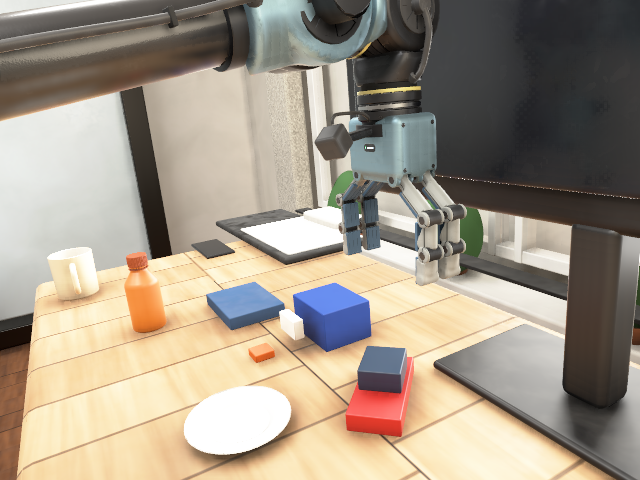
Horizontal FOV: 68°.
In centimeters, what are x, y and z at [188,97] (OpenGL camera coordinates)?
(-88.1, 95.5, -316.7)

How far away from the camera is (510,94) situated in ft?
1.619

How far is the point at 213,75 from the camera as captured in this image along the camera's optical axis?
126.68 inches

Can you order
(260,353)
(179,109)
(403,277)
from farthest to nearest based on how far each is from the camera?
(179,109)
(403,277)
(260,353)

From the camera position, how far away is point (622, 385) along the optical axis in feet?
1.628

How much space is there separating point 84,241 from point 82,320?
198.3cm

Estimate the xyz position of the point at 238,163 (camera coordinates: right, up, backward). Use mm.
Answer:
(-590, 554, -3423)

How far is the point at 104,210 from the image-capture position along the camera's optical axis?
2.666 meters

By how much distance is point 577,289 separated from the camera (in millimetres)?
483

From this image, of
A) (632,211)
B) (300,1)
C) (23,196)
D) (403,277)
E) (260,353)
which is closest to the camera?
(300,1)

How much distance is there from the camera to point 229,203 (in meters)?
3.449

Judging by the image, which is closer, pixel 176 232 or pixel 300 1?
pixel 300 1

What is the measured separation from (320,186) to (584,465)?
2.066 metres

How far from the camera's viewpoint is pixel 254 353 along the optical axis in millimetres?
674

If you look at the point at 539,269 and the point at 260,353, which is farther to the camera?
the point at 539,269

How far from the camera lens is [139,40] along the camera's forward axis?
300 millimetres

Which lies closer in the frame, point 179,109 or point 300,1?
point 300,1

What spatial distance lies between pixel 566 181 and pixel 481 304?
14.75 inches

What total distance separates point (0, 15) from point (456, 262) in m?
0.396

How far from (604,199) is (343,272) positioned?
614mm

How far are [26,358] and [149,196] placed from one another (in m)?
1.045

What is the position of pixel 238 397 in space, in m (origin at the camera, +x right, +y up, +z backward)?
(-0.099, -0.191, -0.574)

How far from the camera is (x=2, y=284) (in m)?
2.496
